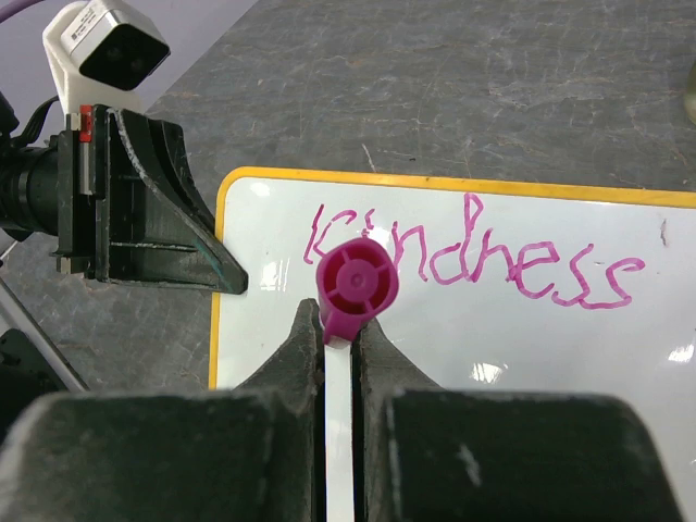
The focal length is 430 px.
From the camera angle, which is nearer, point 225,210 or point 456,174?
point 225,210

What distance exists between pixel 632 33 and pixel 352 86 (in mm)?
271

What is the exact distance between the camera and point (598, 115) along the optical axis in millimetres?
355

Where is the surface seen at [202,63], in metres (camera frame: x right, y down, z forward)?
(-0.206, -0.285, 0.607)

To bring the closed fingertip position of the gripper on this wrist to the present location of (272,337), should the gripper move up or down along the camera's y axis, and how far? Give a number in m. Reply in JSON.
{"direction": "down", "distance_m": 0.025}

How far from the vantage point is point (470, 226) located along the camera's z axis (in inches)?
7.41

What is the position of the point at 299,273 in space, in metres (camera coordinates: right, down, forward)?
(-0.025, 0.006, 0.230)

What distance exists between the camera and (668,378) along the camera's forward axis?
15.9 centimetres

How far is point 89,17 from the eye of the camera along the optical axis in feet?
0.750

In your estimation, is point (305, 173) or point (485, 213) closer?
point (485, 213)

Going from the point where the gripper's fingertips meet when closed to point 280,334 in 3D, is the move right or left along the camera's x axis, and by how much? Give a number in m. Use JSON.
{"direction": "left", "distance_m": 0.035}

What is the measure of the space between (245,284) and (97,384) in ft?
0.763

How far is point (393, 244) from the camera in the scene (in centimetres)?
20.5

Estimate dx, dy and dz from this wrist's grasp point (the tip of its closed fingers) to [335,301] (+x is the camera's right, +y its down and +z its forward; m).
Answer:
(0.000, -0.011, -0.068)

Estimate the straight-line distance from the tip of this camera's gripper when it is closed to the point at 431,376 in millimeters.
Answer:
76

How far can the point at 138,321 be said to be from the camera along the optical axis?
0.400 meters

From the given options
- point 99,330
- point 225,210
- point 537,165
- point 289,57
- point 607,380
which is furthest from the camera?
point 289,57

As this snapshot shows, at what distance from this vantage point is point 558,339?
6.88 inches

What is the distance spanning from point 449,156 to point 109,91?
269 mm

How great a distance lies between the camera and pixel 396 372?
94 mm

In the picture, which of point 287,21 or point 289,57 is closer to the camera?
point 289,57

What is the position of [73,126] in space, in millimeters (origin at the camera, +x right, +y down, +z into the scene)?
(-149, -74, 230)

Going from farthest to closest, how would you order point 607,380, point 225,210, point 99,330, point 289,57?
point 289,57, point 99,330, point 225,210, point 607,380

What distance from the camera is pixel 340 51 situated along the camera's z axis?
51.6 centimetres

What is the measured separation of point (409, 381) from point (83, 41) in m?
0.256

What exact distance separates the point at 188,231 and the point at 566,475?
24.2 centimetres

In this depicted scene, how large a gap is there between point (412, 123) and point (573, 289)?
0.288m
